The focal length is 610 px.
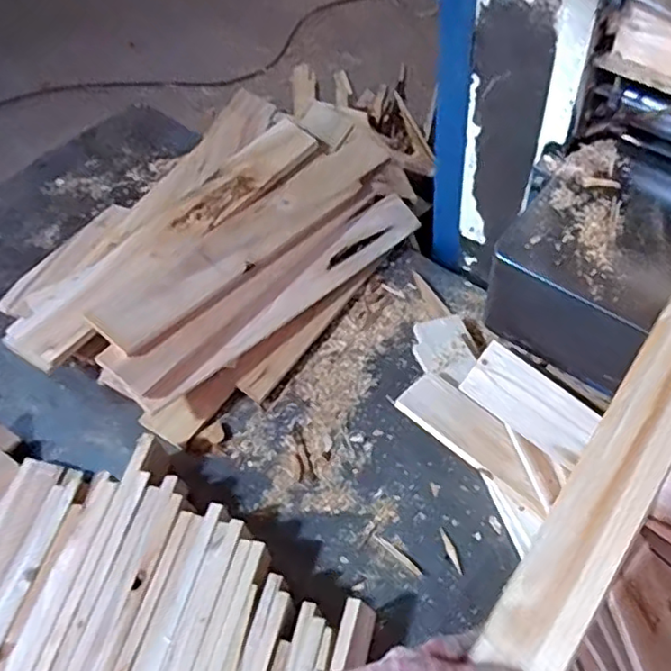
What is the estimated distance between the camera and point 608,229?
0.608 metres

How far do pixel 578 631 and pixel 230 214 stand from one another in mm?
684

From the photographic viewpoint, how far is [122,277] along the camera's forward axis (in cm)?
83.8

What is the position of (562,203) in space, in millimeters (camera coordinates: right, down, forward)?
(243, -140, 637)

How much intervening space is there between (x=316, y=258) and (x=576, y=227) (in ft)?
1.274

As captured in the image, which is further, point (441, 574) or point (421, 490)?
point (421, 490)

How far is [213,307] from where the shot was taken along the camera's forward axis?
0.809 metres

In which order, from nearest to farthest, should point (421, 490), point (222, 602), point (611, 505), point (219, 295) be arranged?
point (611, 505), point (222, 602), point (421, 490), point (219, 295)

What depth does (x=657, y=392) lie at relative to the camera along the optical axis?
18.91 inches

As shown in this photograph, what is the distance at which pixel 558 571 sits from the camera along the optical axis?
0.426m

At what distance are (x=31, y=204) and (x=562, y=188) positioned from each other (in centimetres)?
87.7

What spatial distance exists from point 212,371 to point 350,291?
239 mm

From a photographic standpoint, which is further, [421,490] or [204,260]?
[204,260]

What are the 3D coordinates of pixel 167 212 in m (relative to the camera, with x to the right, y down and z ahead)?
(-0.220, -0.162, 0.910)

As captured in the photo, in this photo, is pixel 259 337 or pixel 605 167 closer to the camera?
pixel 605 167

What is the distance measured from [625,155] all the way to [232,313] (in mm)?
512

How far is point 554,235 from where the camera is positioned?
24.07 inches

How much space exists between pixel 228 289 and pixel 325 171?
0.803 ft

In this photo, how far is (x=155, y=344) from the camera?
2.530 ft

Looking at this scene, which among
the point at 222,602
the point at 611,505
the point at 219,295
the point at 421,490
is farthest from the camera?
the point at 219,295

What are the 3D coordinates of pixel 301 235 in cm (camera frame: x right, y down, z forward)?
(-4.1, -13.3, 88.2)

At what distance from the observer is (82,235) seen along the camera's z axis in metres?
1.033

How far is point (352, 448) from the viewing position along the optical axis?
2.569ft
